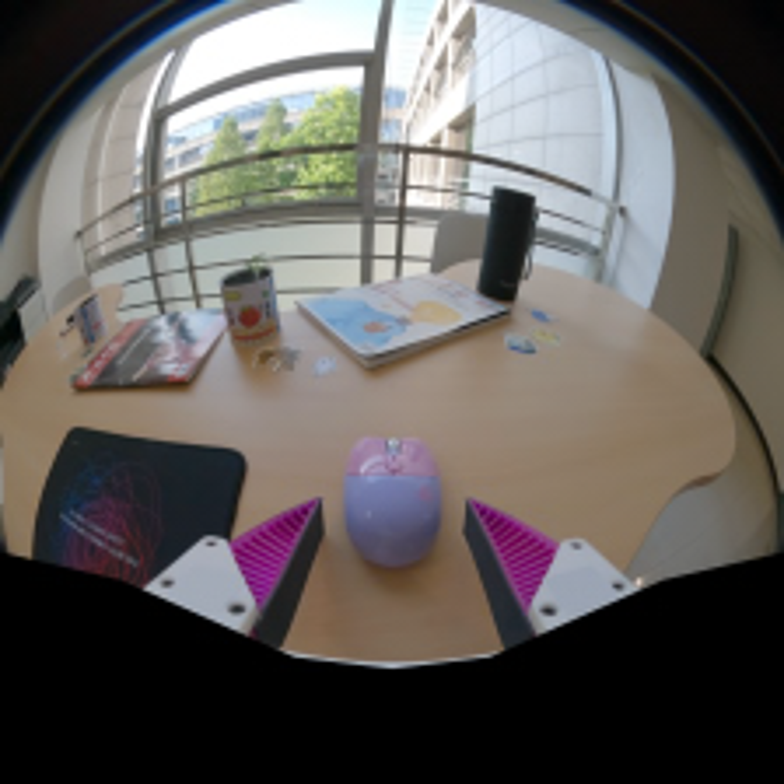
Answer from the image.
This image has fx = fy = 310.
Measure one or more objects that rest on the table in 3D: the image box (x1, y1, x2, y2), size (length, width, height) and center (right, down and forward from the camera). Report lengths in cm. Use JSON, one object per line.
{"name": "purple computer mouse", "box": [343, 438, 441, 567], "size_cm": [8.2, 5.8, 4.6], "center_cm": [-0.1, 7.2, 18.7]}

